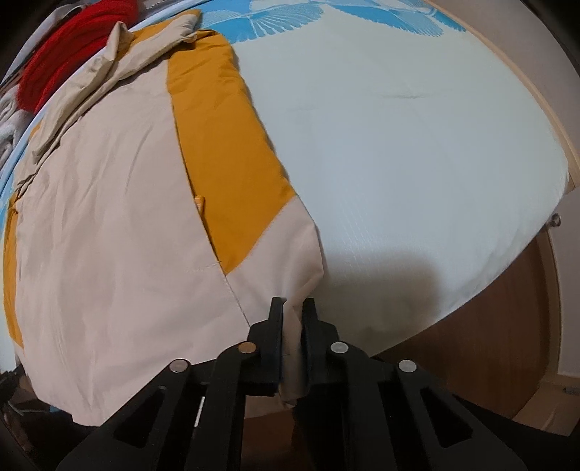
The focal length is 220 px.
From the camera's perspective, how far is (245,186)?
14.6 cm

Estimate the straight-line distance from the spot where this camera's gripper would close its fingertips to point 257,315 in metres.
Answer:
0.022

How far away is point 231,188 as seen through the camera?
0.147 meters

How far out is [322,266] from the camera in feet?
0.430

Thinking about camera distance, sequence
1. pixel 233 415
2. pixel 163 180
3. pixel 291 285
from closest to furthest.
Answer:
pixel 233 415
pixel 291 285
pixel 163 180

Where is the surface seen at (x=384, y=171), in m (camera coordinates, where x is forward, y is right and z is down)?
(0.149, 0.069, -0.054)

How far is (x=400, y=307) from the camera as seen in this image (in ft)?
0.423

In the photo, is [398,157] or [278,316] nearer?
[278,316]

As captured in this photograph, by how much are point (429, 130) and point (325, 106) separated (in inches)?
3.87

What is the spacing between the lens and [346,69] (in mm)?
178

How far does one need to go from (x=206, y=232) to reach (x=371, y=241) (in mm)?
110

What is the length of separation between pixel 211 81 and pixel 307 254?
19.0 cm

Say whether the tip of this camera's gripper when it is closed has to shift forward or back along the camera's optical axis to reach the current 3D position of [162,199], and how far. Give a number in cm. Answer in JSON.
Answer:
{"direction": "forward", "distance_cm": 2.5}

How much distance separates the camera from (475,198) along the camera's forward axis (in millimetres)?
140

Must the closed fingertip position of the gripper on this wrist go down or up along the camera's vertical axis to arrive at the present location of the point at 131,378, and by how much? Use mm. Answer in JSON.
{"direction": "down", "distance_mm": 73}

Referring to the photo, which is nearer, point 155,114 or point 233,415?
point 233,415

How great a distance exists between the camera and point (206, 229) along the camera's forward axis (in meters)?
0.146

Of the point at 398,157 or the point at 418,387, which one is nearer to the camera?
the point at 418,387

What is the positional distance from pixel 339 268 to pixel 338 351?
68mm

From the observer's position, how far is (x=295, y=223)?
0.138 metres

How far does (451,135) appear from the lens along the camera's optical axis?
15.4 cm

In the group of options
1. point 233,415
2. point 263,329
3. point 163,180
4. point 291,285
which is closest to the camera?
point 233,415

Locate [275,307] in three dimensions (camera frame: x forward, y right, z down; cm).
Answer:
(10.7, -0.7, 3.0)

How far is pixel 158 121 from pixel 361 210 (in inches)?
8.52

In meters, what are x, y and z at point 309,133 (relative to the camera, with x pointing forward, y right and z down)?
(0.160, 0.015, -0.088)

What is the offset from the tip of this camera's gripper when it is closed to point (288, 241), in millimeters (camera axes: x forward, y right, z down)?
(7, -3, -39)

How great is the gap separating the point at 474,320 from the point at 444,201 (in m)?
0.097
